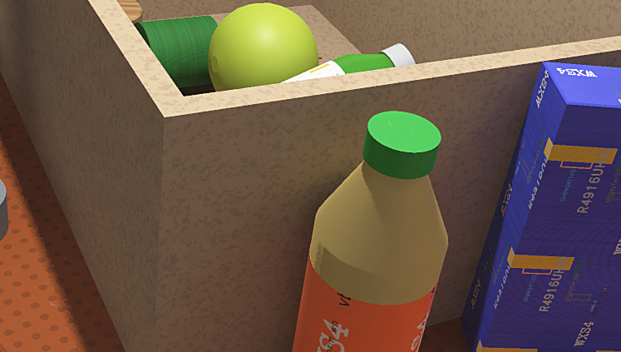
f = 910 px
Am I right that the box near column 580, row 225 is closer to the camera than the bottle near column 374, row 259, or not? Write 1 for yes and 0 for no.
0

Given pixel column 578, row 46 and pixel column 280, row 69, return the one farther from the camera. Answer in a sentence.
Ranking pixel column 578, row 46 and pixel column 280, row 69 by depth, the farther comes out as pixel column 280, row 69.

Out of pixel column 89, row 293 and pixel column 443, row 151, which one is the farther away? Answer in a sentence.
Of the pair pixel column 89, row 293 and pixel column 443, row 151, the one farther out is pixel column 89, row 293.

